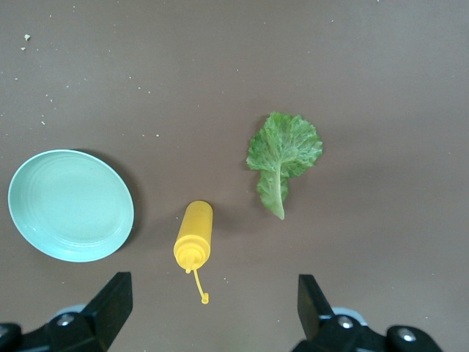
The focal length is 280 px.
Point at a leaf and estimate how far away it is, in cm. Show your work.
Location: (286, 148)
Opposite edges: (259, 192), (302, 119)
Span in pixels = sqrt((302 - 259)^2 + (192 - 119)^2) = 85 px
True span: about 13.9 cm
Distance from the camera = focal length * true span / span in pixels = 280 * 13.9 / 85 = 45.8 cm
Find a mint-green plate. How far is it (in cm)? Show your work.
Location: (70, 204)
Opposite edges: (9, 205), (133, 205)
Span in pixels = 133 - 9 = 124 px
True span: about 19.7 cm
Distance from the camera = focal length * true span / span in pixels = 280 * 19.7 / 124 = 44.5 cm
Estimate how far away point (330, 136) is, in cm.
47.4
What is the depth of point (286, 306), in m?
0.568
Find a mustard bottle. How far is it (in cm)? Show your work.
Location: (194, 236)
Opposite edges: (173, 251), (209, 252)
Span in pixels = sqrt((209 - 173)^2 + (252 - 251)^2) = 36 px
True span: about 4.5 cm
Distance from the camera = focal length * true span / span in pixels = 280 * 4.5 / 36 = 35.0 cm
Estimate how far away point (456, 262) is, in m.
0.556
